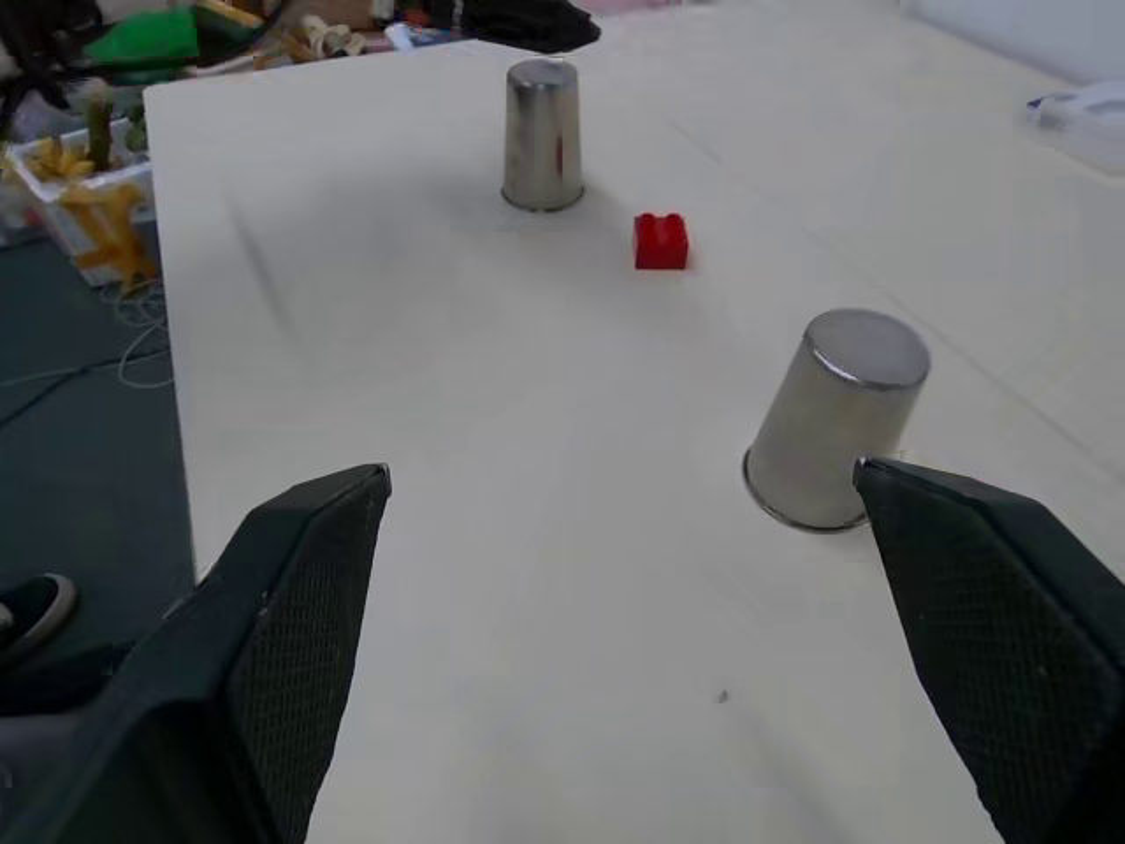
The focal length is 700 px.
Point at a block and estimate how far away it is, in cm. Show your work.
Pixel: (663, 240)
Edges: (635, 241), (688, 241)
Size in the image = 688 − 635 = 53 px
Physical size ≈ 3.2 cm
Depth = focal length × physical size / size in the image = 700 × 3.2 / 53 = 42.3 cm
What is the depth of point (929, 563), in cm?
8.4
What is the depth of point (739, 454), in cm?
32.0
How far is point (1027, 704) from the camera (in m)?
0.07
